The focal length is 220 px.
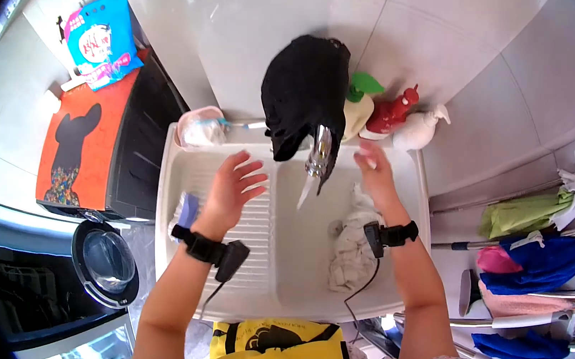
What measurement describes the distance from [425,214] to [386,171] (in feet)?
1.069

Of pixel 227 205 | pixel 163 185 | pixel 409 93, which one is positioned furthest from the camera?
pixel 163 185

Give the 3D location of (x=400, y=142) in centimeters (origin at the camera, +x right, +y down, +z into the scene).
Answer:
(31.9, -10.5, 56.0)

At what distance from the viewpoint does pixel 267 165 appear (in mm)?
641

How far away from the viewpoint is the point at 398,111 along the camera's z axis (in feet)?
1.418

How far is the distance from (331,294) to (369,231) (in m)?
0.378

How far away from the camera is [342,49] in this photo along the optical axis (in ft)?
0.778

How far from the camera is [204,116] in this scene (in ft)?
1.770

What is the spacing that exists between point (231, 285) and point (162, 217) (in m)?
0.261

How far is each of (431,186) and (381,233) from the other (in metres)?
0.331

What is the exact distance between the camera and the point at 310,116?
0.751 feet

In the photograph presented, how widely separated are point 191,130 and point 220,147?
9.5 centimetres

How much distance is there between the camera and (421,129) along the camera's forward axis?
0.465 metres

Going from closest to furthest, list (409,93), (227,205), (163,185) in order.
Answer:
(227,205), (409,93), (163,185)

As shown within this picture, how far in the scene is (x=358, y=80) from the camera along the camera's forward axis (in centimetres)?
33.8

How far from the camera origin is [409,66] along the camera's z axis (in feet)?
1.158

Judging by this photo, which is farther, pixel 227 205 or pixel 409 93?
pixel 409 93

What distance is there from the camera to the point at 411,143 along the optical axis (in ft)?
1.694

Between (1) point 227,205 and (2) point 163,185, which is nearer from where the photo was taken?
(1) point 227,205

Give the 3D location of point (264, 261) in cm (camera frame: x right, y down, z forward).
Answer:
(-6.4, 22.2, 56.4)

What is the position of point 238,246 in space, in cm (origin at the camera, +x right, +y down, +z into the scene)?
(-7.3, 10.0, 31.1)

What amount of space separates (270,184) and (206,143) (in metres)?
0.218
